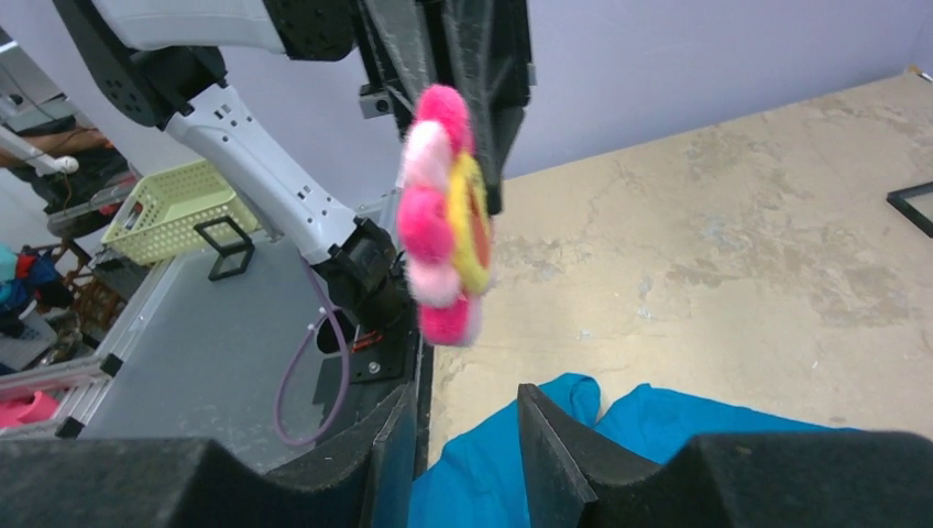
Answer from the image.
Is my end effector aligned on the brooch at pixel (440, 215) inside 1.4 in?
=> No
